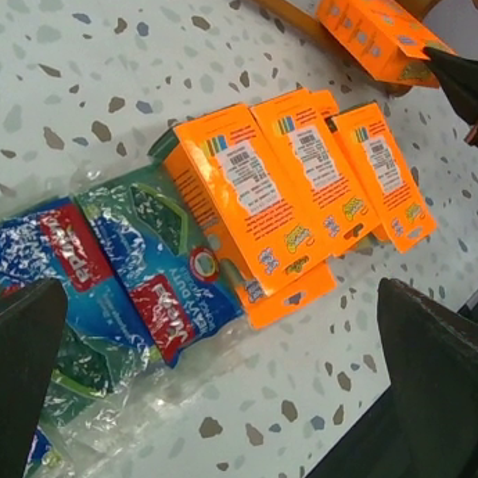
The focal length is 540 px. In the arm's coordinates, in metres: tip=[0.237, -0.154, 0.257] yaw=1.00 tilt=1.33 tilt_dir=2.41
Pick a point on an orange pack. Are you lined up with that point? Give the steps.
Orange pack: pixel (360, 130)
Going straight down, the gripper lands at: (11, 375)
Offset right in the image ≈ 0.235 m
Offset up in the image ≈ 0.213 m
Image right, in the arm's axes = (cos(yaw), sin(yaw)) = (cos(1.00), sin(1.00)) = (0.540, 0.841)
Image up, in the arm's axes = (-sin(yaw), cos(yaw)) = (-0.841, 0.540)
Move = offset right · image right + offset up · image up = 0.235 · (0.540, 0.841) + 0.213 · (-0.841, 0.540) = (-0.052, 0.313) m
Target = tip + move = (0.237, -0.154) + (-0.052, 0.313) = (0.185, 0.159) m
Length of the move = √((-0.052)² + 0.313²) = 0.317 m
Lined up (within 0.02 m)? 0.317 ≥ 0.02, so no
